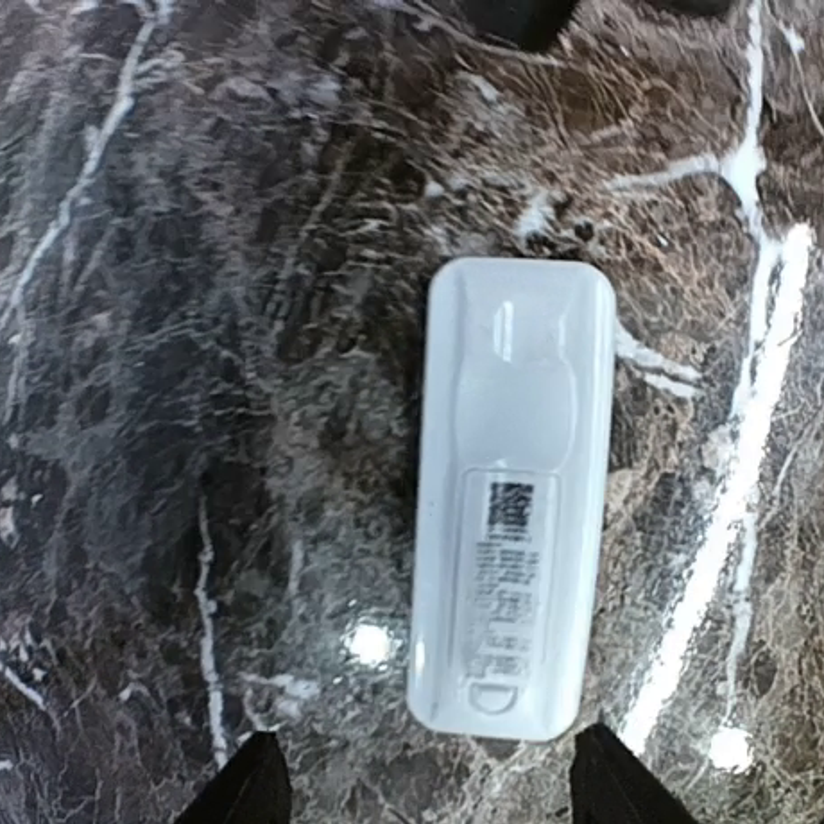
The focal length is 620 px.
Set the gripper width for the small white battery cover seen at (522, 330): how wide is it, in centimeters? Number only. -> 4.8
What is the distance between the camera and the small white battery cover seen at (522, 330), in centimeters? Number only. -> 15.0
